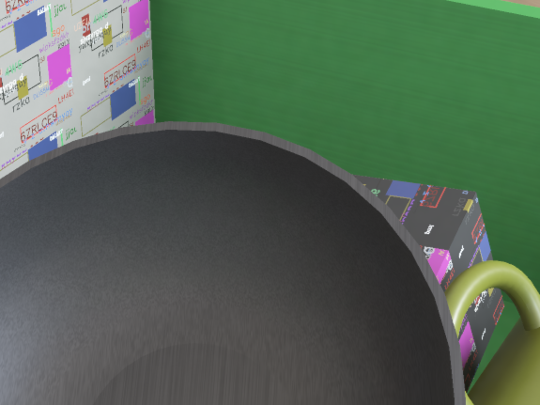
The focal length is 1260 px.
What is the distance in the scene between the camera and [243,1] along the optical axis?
0.65 meters

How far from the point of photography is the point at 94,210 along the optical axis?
418 millimetres

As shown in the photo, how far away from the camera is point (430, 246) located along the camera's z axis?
0.47 m

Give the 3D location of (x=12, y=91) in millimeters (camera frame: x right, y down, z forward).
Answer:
(-120, -52, 581)

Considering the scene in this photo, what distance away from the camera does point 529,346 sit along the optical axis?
45.4 cm

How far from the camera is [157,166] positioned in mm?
410

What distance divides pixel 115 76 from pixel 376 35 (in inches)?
5.41

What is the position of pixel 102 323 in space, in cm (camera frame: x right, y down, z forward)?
(-5.7, 4.1, 42.7)

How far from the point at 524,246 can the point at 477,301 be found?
5.96 inches

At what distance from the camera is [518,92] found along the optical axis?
0.60 m

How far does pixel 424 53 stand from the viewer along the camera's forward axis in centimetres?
61.1

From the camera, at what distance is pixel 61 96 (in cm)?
61.6

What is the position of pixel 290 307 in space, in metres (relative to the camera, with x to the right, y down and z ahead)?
(0.007, 0.035, 0.414)

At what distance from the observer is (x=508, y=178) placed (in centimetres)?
62.5
